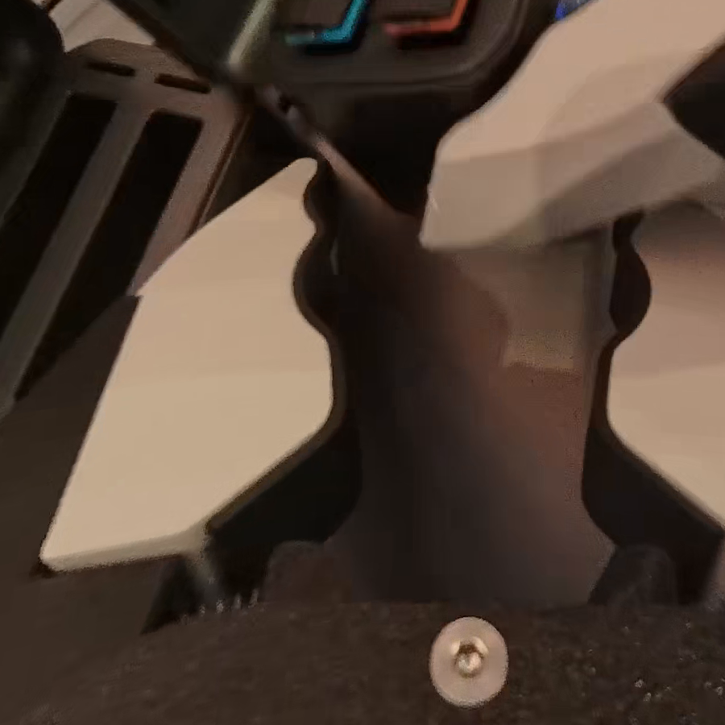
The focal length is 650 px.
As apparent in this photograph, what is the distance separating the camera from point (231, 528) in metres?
0.071

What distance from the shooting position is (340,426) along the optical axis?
0.252 feet

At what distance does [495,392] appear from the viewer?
144mm

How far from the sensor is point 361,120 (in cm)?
10.6

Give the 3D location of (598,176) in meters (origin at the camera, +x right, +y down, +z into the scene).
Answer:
(0.029, -0.023, 0.075)

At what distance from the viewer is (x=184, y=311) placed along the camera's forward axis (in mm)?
93

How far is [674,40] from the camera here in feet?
0.198

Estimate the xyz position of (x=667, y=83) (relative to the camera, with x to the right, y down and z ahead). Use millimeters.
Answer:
(33, -30, 61)

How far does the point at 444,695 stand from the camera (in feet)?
0.178

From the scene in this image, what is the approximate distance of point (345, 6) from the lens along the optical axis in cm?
9.5

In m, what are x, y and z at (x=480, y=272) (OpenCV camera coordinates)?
(0.028, -0.021, 0.148)

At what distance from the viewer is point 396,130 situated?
105 millimetres
